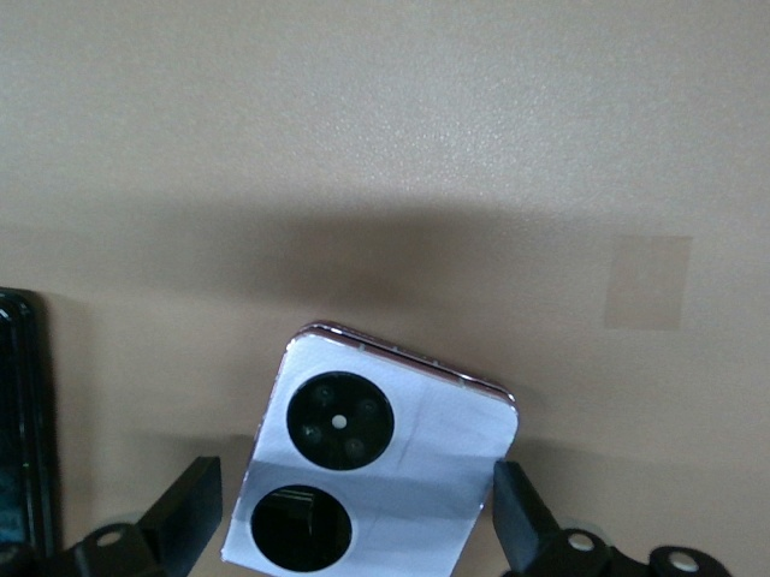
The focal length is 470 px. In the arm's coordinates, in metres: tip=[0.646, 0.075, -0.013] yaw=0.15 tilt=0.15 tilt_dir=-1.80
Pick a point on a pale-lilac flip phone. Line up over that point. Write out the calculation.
Pale-lilac flip phone: at (386, 463)
Where the gripper would land: (359, 469)
Gap right in the image ≈ 0.011 m
Gap up in the image ≈ 0.015 m
Image right, in the arm's axes = (cos(yaw), sin(yaw)) = (cos(0.15), sin(0.15)) = (0.989, 0.149)
Image up, in the arm's axes = (-sin(yaw), cos(yaw)) = (-0.149, 0.989)
Move = gap right × image right + gap up × image up = 0.011 × (0.989, 0.149) + 0.015 × (-0.149, 0.989) = (0.009, 0.016) m
Goal = tip + move = (0.646, 0.075) + (0.009, 0.016) = (0.655, 0.091) m
Distance to move = √(0.009² + 0.016²) = 0.018 m
Lined up to begin with (within 0.02 m)? 0.018 < 0.02, so yes
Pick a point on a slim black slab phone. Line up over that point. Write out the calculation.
Slim black slab phone: at (19, 421)
Where the gripper would land: (359, 469)
Gap right in the image ≈ -0.109 m
Gap up in the image ≈ 0.026 m
Image right, in the arm's axes = (cos(yaw), sin(yaw)) = (cos(0.15), sin(0.15)) = (0.989, 0.149)
Image up, in the arm's axes = (-sin(yaw), cos(yaw)) = (-0.149, 0.989)
Move = gap right × image right + gap up × image up = -0.109 × (0.989, 0.149) + 0.026 × (-0.149, 0.989) = (-0.112, 0.009) m
Goal = tip + move = (0.646, 0.075) + (-0.112, 0.009) = (0.534, 0.084) m
Distance to move = √((-0.112)² + 0.009²) = 0.112 m
Lined up to begin with (within 0.02 m)? 0.112 ≥ 0.02, so no
